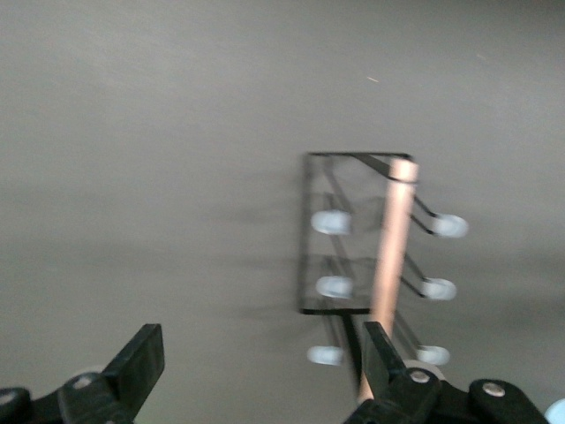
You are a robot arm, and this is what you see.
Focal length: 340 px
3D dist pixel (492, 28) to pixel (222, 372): 59 cm.
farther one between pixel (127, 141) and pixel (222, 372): Pixel (222, 372).
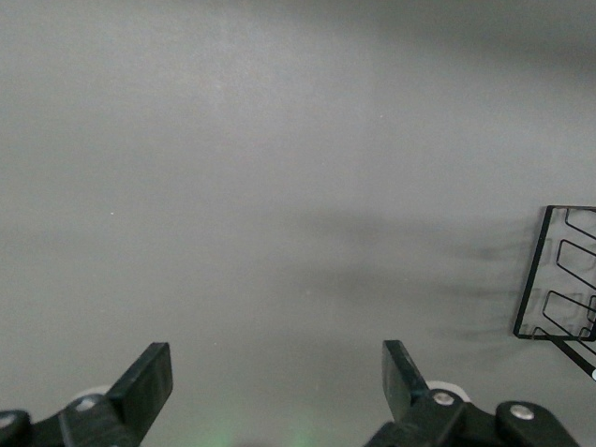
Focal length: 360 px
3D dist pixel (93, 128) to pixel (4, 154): 14 cm.
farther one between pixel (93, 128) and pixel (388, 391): Pixel (93, 128).
